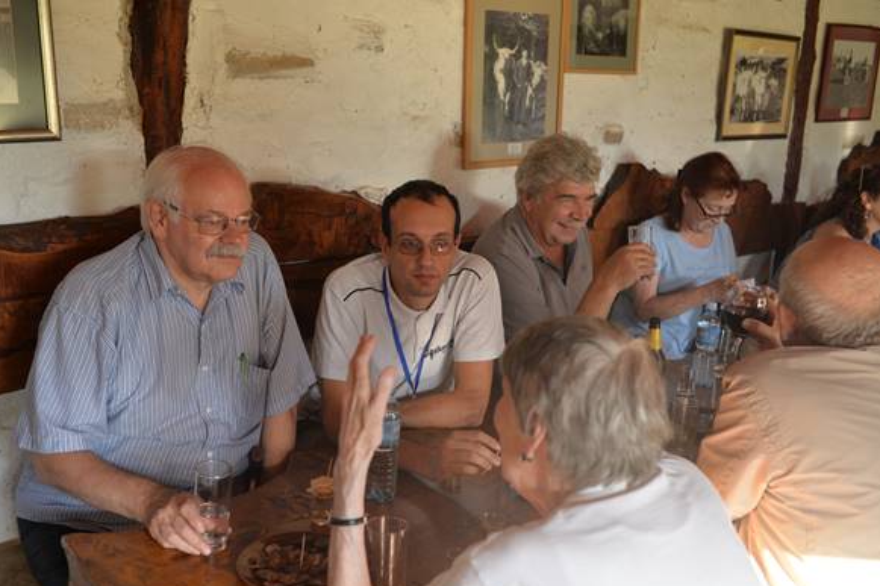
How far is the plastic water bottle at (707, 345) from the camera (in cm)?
274.3
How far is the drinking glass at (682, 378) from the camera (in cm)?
264.4
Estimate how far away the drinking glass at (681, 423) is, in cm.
242.2
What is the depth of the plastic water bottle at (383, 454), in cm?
188.7
